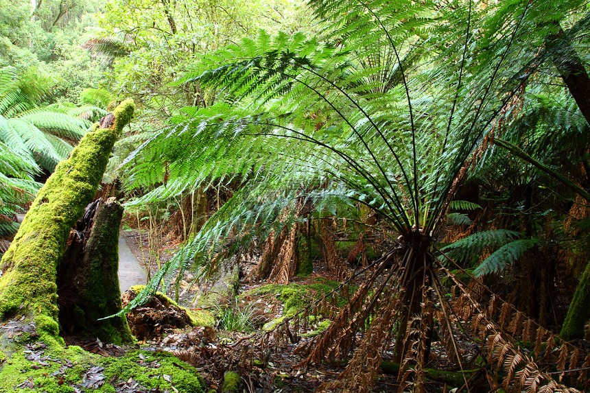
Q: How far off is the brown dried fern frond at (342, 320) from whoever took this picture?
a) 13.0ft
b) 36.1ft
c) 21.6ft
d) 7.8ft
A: d) 7.8ft
